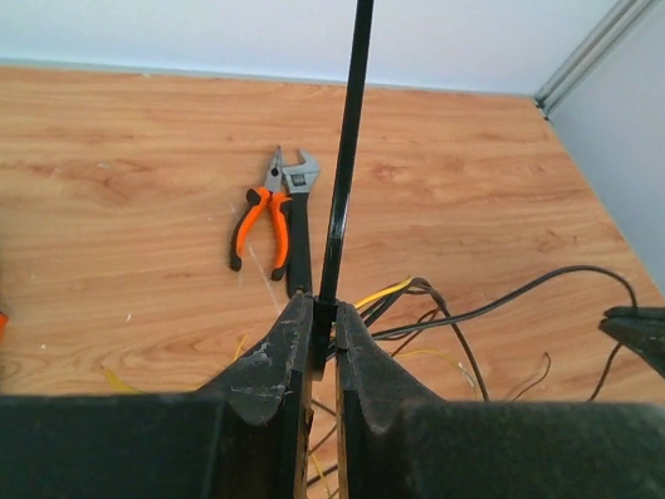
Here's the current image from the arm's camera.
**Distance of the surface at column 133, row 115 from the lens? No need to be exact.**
About 20 inches.

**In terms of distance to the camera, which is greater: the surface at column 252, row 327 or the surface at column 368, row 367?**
The surface at column 252, row 327 is further.

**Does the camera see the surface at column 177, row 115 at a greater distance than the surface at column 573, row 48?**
No.

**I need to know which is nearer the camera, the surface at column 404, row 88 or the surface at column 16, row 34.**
The surface at column 16, row 34 is nearer the lens.

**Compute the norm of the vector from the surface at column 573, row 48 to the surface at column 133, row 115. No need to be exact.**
About 27 inches apart.

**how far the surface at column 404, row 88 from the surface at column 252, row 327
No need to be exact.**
About 18 inches.

